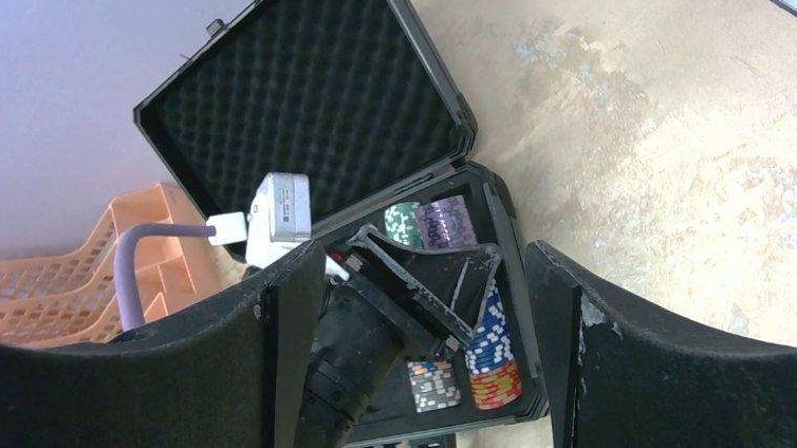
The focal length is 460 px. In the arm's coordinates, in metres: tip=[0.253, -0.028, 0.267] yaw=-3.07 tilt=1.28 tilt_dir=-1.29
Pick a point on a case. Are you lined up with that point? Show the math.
Case: pixel (316, 94)
Spot straight below the gripper: (620, 307)
Offset right in the picture ≈ -0.228 m
Offset up in the picture ≈ 0.206 m
Picture right, in the arm's axes = (cos(yaw), sin(yaw)) = (cos(-3.07), sin(-3.07)) = (-0.997, -0.072)
Picture up, in the arm's axes = (-sin(yaw), cos(yaw)) = (0.072, -0.997)
Move = offset right × picture right + offset up × picture up = -0.228 × (-0.997, -0.072) + 0.206 × (0.072, -0.997) = (0.242, -0.189) m
New position = tip + move = (0.253, -0.028) + (0.242, -0.189) = (0.495, -0.217) m
Length of the move = √(0.242² + (-0.189)²) = 0.307 m
Lined up (within 0.02 m)? 0.307 ≥ 0.02, so no
